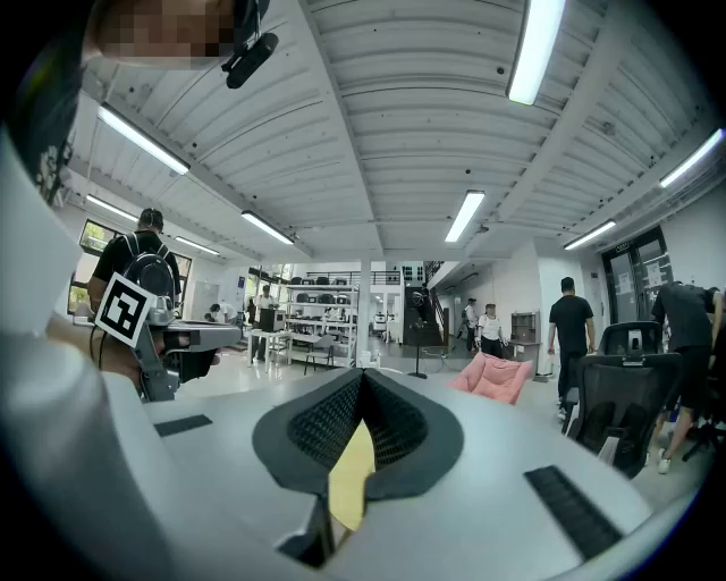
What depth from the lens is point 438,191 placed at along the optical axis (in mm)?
2085

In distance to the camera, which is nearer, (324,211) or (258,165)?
(258,165)

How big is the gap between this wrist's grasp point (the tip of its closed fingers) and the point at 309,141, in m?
2.132

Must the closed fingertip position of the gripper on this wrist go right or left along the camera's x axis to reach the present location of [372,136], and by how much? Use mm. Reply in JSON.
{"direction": "right", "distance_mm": 95}

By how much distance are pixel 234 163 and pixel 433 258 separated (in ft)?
13.873

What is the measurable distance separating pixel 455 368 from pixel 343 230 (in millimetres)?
3908

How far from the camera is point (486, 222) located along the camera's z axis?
237.7 cm

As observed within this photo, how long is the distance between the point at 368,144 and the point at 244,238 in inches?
152.99

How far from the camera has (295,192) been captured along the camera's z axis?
2.291 metres

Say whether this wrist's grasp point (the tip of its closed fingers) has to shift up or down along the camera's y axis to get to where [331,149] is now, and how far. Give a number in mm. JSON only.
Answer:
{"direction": "up", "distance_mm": 1520}

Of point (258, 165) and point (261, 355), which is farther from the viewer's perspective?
point (261, 355)

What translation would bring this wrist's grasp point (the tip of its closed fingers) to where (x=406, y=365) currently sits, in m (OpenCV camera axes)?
(0.949, 1.748, 3.396)

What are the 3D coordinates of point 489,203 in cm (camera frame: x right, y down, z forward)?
(189.6, -121.5, 211.0)

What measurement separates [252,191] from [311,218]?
1132mm

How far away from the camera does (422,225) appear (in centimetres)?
303.3

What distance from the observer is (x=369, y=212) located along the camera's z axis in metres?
2.473

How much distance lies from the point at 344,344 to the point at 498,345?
336.2cm

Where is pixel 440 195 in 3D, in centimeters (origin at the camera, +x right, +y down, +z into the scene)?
(109.7, -126.3, 217.2)

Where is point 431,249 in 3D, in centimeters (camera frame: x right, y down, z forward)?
(167.2, -86.6, 402.3)

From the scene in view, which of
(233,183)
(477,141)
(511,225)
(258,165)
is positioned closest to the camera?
(477,141)

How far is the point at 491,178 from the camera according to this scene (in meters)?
1.650

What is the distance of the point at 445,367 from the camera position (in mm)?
3425

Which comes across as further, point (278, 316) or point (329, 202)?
point (278, 316)

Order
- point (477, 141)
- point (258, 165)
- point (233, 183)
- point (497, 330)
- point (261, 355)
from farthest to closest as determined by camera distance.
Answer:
point (261, 355) → point (497, 330) → point (233, 183) → point (258, 165) → point (477, 141)

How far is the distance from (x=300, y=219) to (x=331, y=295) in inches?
73.67

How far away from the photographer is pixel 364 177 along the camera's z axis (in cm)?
190.0

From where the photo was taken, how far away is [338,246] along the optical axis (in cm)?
431.6
